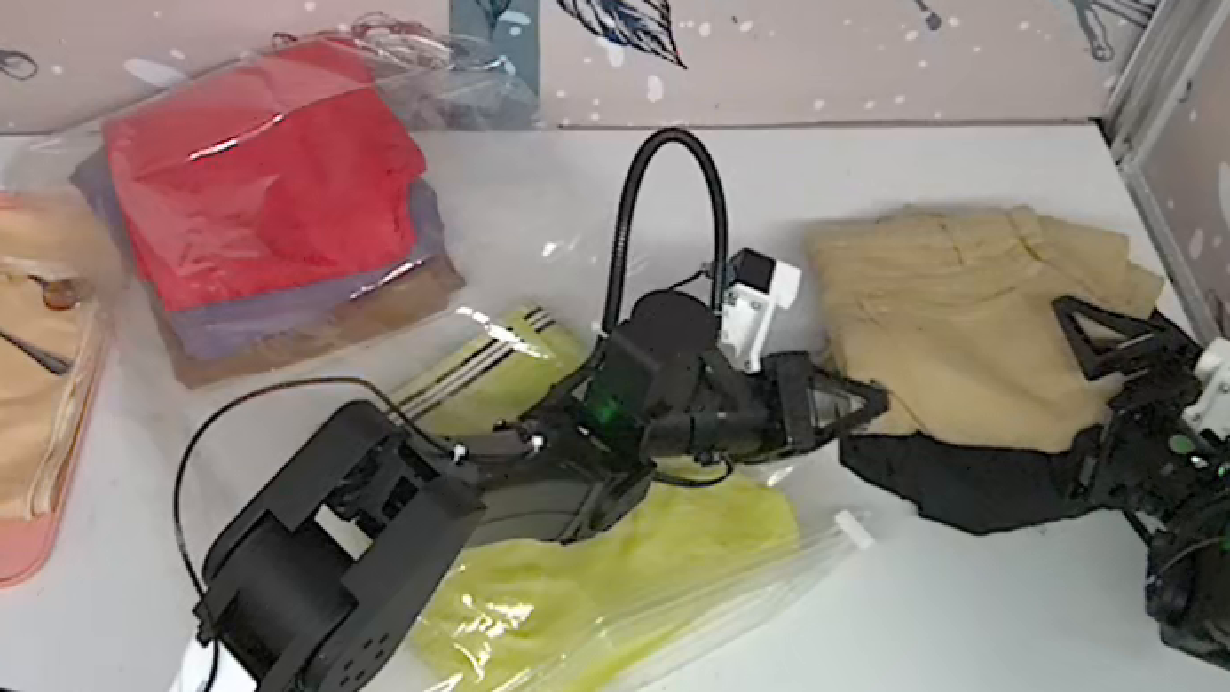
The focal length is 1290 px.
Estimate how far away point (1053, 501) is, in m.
0.937
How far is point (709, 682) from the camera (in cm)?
90.0
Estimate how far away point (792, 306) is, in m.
0.925
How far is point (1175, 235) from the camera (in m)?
1.203
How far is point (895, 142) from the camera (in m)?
1.237
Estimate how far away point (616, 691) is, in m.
0.874
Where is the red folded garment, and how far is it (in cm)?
(281, 169), 107.6 cm
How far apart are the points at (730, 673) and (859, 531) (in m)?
0.136
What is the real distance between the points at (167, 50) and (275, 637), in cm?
71.7
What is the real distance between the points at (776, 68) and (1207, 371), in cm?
47.7
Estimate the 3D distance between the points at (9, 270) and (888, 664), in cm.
77.4
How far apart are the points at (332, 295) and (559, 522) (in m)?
0.319
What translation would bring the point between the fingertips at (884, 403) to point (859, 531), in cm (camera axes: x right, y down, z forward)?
-2.1, 8.9, -0.9
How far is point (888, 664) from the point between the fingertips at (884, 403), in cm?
18.2
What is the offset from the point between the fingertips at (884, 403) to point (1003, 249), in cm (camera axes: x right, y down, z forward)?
12.2, -11.0, 8.7
